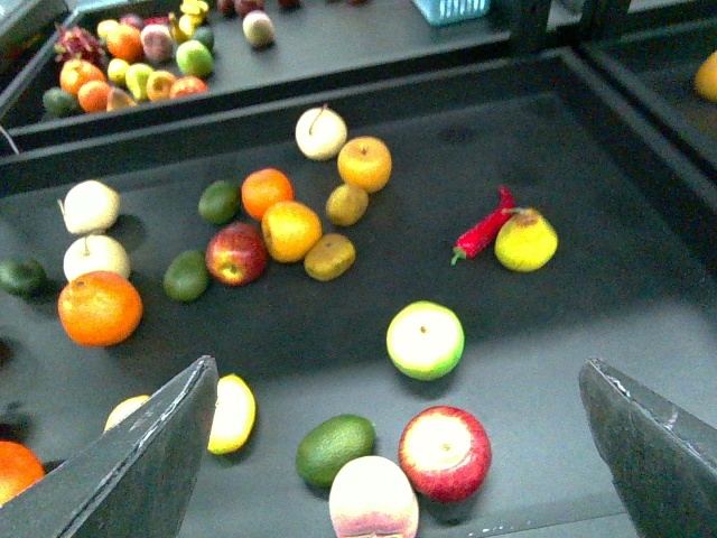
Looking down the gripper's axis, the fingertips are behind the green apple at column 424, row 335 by 29.4 cm.
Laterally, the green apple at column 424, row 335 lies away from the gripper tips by 5.9 cm right.
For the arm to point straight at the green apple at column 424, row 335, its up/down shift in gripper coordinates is 21.7 cm down.
